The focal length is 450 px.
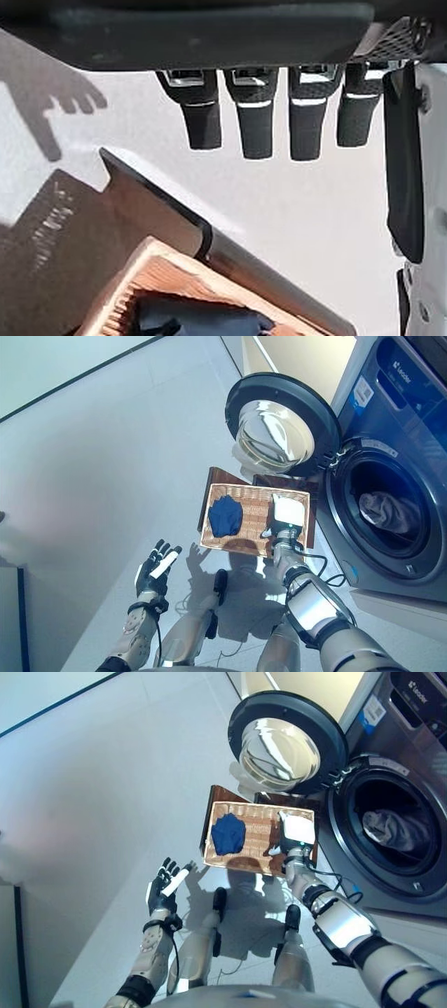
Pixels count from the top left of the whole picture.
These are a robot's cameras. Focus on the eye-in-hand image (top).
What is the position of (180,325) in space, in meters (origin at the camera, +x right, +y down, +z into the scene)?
(-0.029, 0.110, 0.312)

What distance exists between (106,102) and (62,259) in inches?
7.70

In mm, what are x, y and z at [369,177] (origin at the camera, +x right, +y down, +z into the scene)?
(297, 18, 871)

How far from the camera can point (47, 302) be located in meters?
0.546

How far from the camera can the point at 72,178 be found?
553 mm

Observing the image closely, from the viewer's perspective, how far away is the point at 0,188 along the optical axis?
0.512 m

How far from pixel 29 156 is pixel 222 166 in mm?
256

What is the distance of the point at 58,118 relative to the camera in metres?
0.539

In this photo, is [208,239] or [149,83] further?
[149,83]

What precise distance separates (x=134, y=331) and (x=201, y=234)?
3.33 inches

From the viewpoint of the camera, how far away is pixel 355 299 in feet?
2.885

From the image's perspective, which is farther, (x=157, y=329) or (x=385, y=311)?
(x=385, y=311)

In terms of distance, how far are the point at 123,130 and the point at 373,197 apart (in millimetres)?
539

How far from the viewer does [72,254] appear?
558 mm

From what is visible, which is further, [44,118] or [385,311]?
[385,311]

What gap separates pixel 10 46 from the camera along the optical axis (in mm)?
507

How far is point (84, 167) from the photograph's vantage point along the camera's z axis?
1.834 ft

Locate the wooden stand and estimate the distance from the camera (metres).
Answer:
(213, 254), 0.347 metres
